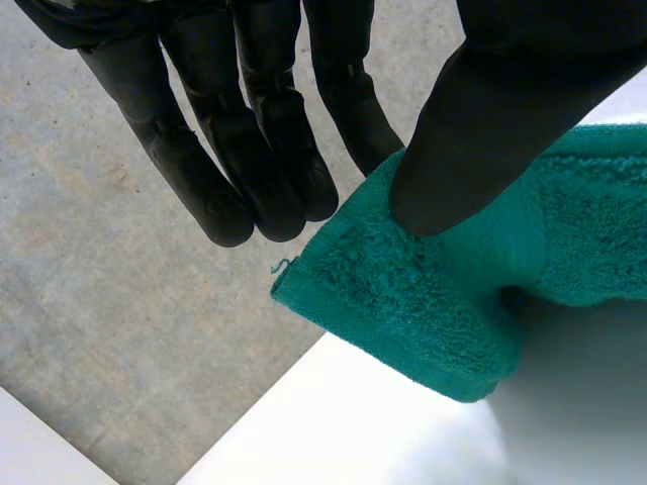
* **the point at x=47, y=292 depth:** 23 inches
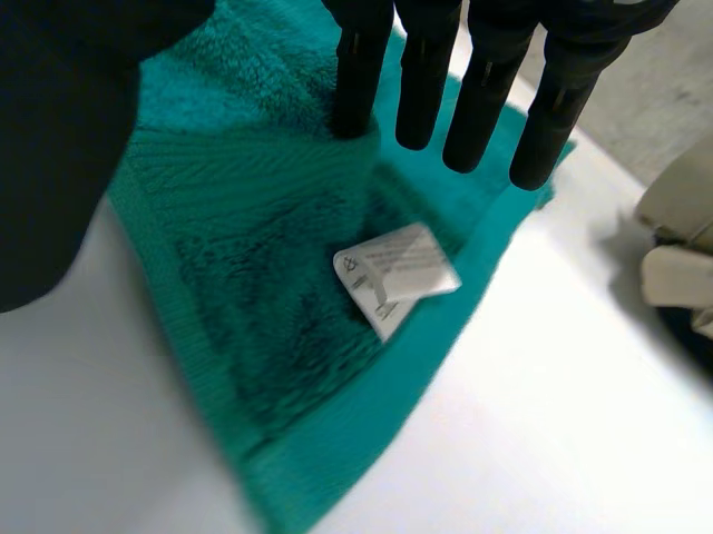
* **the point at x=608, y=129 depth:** 24 inches
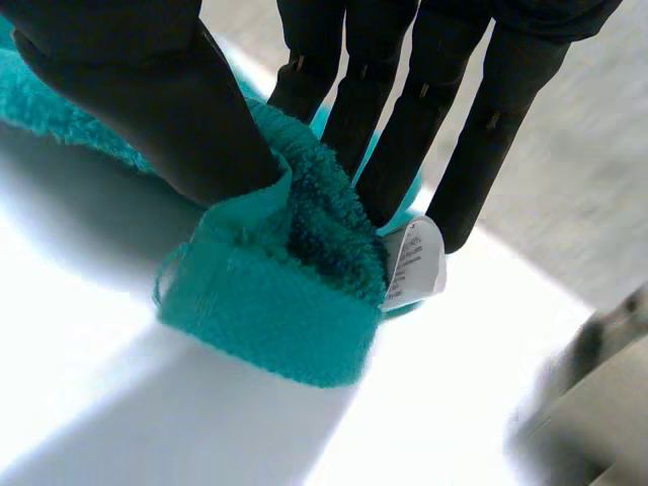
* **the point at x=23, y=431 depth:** 5 inches
